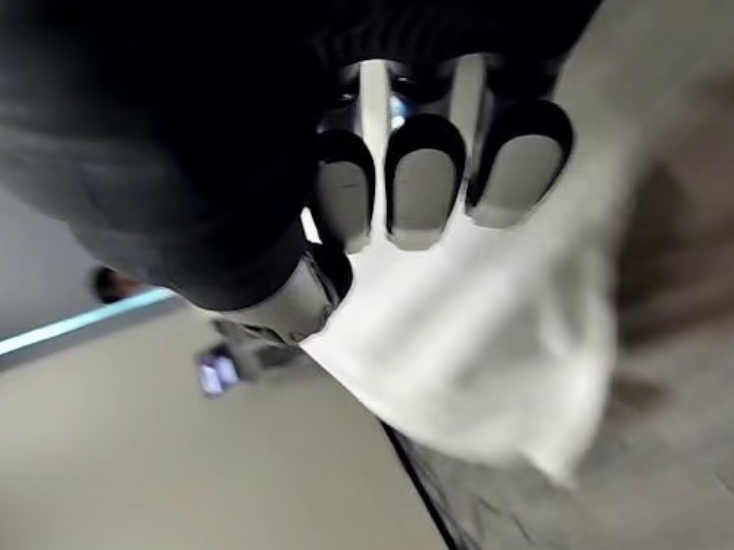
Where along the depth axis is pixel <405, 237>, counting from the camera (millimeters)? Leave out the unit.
129
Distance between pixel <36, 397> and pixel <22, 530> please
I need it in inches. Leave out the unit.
18.9
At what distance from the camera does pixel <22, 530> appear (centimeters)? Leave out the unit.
129.7
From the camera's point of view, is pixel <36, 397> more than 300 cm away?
no
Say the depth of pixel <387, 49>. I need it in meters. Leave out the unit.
0.067
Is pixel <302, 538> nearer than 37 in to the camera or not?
no
